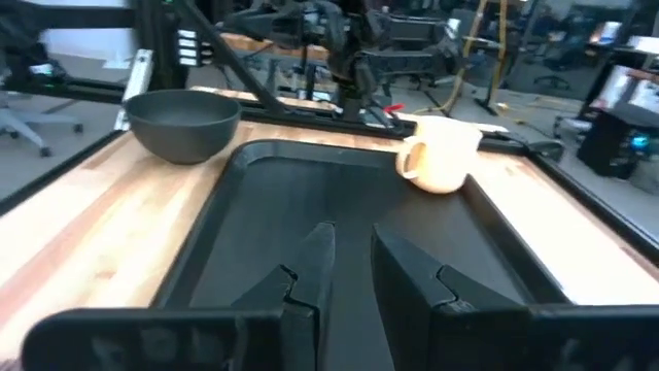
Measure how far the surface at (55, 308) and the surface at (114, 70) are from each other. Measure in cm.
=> 420
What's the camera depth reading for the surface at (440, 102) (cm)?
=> 425
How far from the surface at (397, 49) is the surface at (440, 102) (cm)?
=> 391
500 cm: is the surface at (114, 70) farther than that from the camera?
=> No
